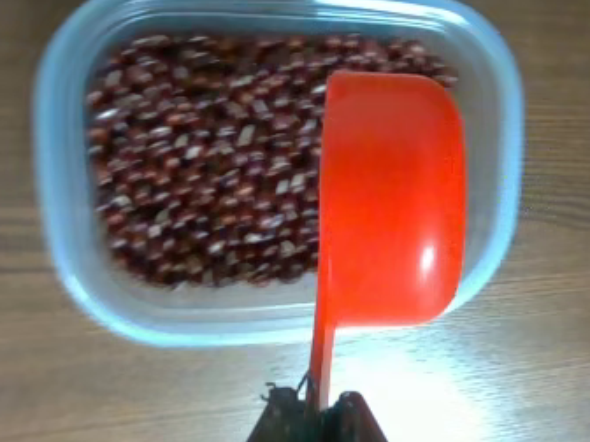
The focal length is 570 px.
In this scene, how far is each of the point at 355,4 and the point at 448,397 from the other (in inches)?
8.54

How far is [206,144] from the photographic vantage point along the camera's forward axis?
207 mm

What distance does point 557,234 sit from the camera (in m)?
0.303

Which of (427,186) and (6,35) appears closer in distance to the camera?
(427,186)

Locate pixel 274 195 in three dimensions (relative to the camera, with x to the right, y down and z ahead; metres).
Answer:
(-0.007, -0.010, 0.213)

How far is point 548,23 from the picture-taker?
280mm

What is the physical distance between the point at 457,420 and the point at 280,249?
165 mm

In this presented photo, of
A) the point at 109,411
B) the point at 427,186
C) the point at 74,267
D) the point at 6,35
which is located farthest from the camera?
the point at 109,411

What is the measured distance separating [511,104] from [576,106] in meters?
0.118

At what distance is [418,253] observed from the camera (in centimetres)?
9.4

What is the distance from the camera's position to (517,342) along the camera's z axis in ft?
1.018

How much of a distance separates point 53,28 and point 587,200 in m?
0.275

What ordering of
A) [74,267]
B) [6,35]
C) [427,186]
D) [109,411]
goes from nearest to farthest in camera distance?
[427,186]
[74,267]
[6,35]
[109,411]

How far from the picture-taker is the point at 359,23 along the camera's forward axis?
7.67 inches

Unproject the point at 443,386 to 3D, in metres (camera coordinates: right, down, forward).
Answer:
(0.080, 0.089, 0.304)

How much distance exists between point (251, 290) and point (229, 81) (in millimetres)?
76

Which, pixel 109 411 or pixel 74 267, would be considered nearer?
pixel 74 267

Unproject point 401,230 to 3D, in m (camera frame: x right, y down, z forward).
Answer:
(0.018, 0.002, 0.094)

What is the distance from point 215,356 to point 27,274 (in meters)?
0.089

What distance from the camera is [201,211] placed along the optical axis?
210mm

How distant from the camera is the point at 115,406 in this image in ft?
0.867

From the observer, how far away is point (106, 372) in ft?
0.855

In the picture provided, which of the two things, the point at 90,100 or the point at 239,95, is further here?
the point at 239,95
